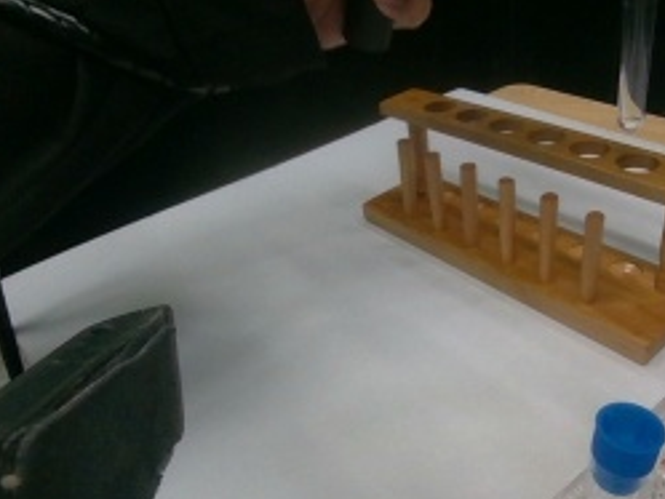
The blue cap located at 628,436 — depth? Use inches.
Roughly 5.4 in.
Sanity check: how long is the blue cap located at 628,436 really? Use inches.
Approximately 0.9 in.
